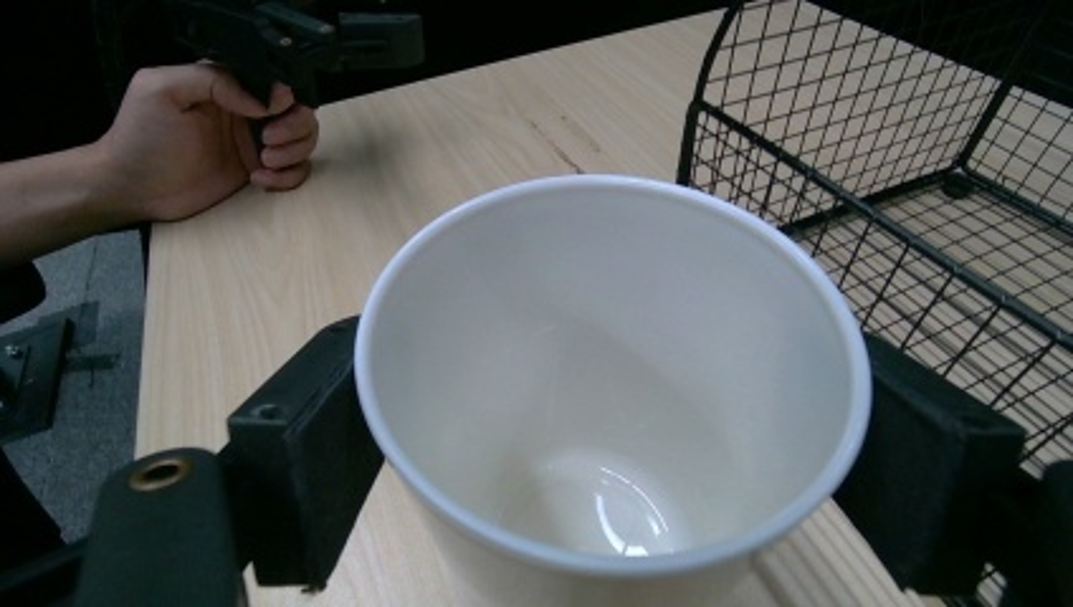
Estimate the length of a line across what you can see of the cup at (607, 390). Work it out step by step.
Actual size ~ 5.9 cm
Edges: (360, 390), (871, 390)
Apparent size = 871 - 360 = 511 px
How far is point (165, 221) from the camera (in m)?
0.347
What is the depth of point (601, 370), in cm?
11.5
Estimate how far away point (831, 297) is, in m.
0.070
